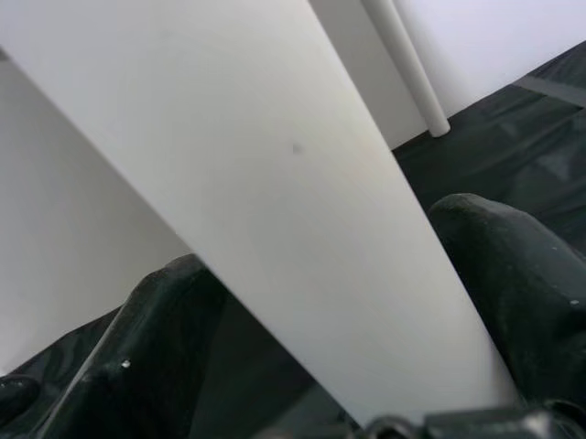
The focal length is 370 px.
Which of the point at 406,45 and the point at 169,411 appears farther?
the point at 406,45

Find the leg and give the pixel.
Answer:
(276, 202)

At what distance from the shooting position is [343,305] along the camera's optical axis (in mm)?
60

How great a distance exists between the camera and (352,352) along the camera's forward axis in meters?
0.063

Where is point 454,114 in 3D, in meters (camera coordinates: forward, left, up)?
(0.596, -0.262, 0.163)

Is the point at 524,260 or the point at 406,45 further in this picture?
the point at 406,45

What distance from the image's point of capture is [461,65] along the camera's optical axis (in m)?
0.547

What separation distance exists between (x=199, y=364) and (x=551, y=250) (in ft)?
0.220

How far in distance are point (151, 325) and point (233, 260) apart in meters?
0.020

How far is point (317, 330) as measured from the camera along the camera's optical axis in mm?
62

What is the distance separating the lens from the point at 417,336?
0.062 meters

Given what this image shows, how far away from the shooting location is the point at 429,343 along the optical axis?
0.063m

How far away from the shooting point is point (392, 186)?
6.0cm

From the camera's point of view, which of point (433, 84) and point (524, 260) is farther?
point (433, 84)

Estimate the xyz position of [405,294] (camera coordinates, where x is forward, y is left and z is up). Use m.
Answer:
(0.060, -0.018, -0.013)

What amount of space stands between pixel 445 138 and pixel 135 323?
0.584 meters

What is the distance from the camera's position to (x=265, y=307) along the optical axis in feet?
0.203

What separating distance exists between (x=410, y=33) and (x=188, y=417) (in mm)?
594
